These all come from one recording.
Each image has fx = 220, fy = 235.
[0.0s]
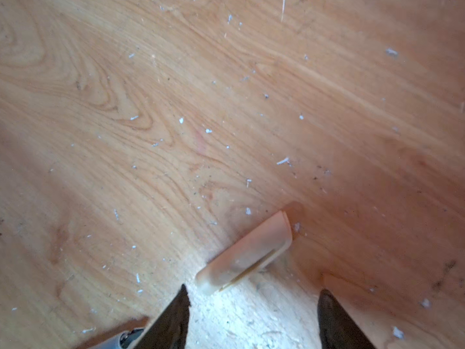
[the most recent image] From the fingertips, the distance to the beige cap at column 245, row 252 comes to 1.0 inches.
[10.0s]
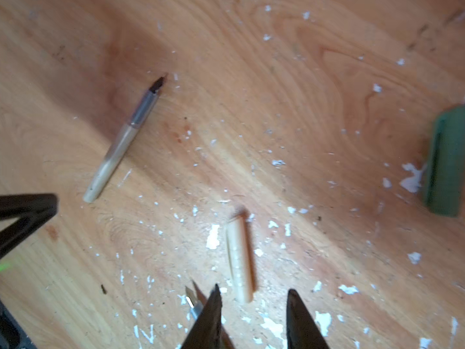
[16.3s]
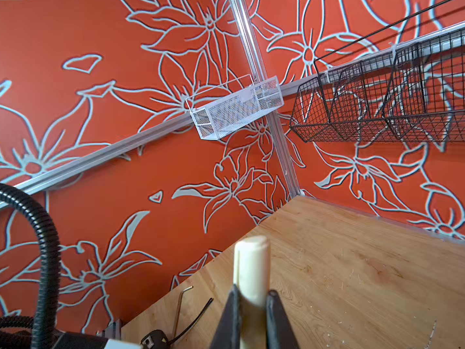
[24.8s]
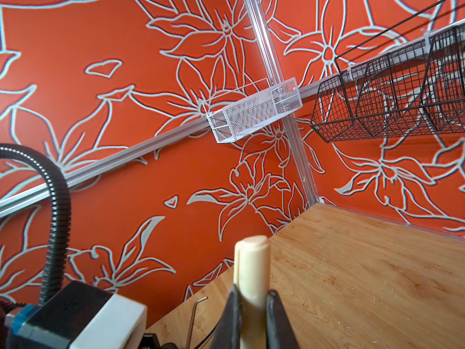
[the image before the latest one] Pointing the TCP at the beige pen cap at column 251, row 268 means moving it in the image up.
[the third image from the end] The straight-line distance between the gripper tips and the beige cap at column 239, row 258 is 2.5 inches.
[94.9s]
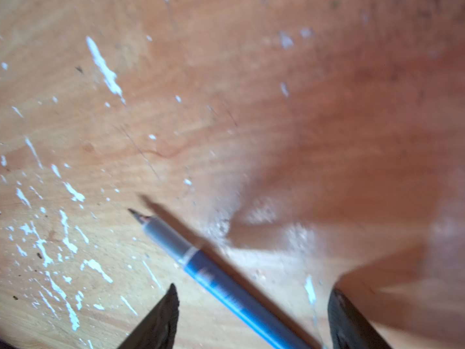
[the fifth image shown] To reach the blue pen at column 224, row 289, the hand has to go left.
